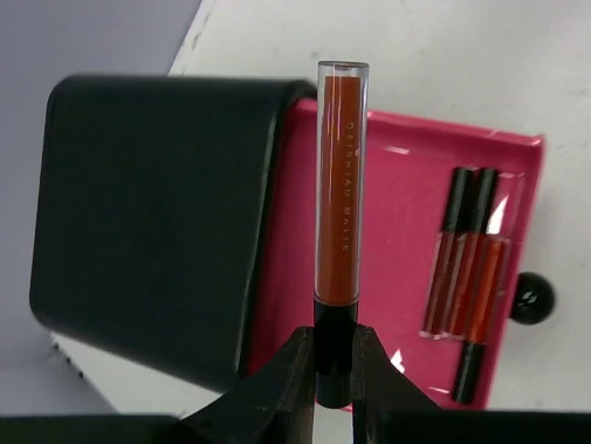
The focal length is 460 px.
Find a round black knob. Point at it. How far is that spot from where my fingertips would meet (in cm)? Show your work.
Where the fingertips would meet: at (334, 337), depth ≈ 14.9 cm
Round black knob: at (533, 296), depth ≈ 24.8 cm
Ahead = object depth − fingertip depth = 24.8 − 14.9 = 9.9 cm
Right of the fingertips ≈ 10.4 cm
Down from the fingertips ≈ -1.1 cm
Distance = √(ahead² + right² + down²) = √(9.9² + 10.4² + (-1.1)²) = 14.4 cm
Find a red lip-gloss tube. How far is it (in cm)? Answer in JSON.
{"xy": [341, 188], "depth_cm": 11.9}
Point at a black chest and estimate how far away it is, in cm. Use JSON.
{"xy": [150, 223], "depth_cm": 27.2}
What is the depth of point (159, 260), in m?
0.27
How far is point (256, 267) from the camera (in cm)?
24.9
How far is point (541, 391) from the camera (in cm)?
36.0
